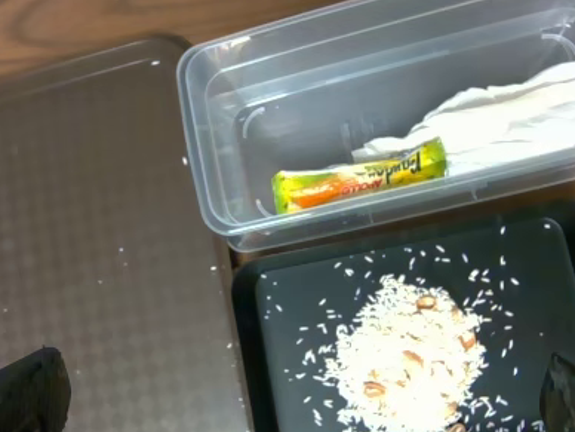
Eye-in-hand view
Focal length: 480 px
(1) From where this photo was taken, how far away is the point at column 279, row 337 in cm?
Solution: 38.6 cm.
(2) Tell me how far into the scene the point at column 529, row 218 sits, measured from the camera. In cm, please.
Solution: 36.8 cm.
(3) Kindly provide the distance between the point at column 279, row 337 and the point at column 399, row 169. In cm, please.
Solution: 16.2 cm.
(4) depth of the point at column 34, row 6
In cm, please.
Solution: 46.8 cm.
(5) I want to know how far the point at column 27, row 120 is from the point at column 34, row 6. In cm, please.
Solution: 11.6 cm.
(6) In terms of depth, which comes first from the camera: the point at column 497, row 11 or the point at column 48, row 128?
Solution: The point at column 497, row 11.
